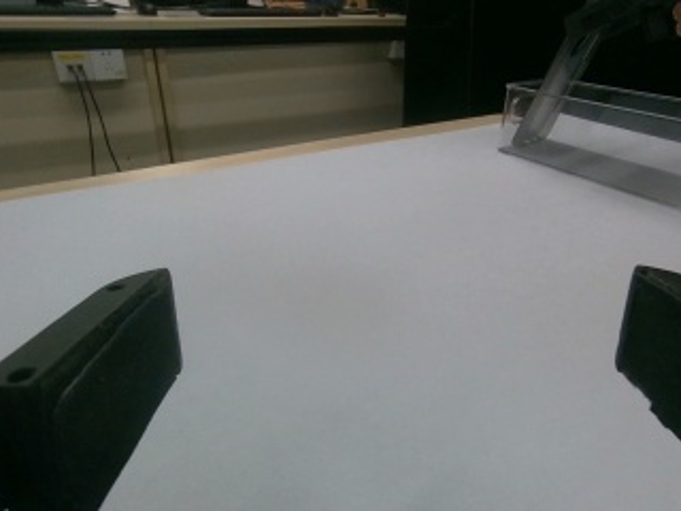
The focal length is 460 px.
Please report the distance between the lens and the tray located at (x=667, y=145). [mm] -> Close to 386 millimetres.
Please report the distance between the lens and the point at (x=371, y=314). [mm] -> Close to 259 millimetres.
Please report the distance between the lens and the point at (x=190, y=248). [mm] -> Close to 318 millimetres.
Please report the distance between the lens and the point at (x=486, y=60). [mm] -> Close to 1483 millimetres.
Please report the distance between the lens and the point at (x=452, y=369). [mm] -> Close to 221 millimetres.
Please report the distance between the lens and the point at (x=543, y=403). [mm] -> Close to 203 millimetres.
Depth of the point at (x=228, y=41) from the viewer in mm? -> I'd say 1281 millimetres.
